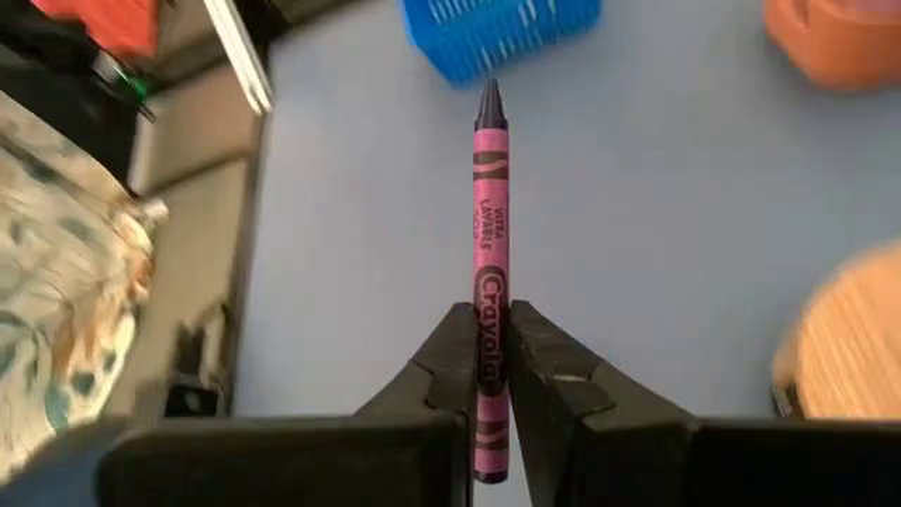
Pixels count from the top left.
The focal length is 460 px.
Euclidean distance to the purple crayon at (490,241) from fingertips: 2.2 cm
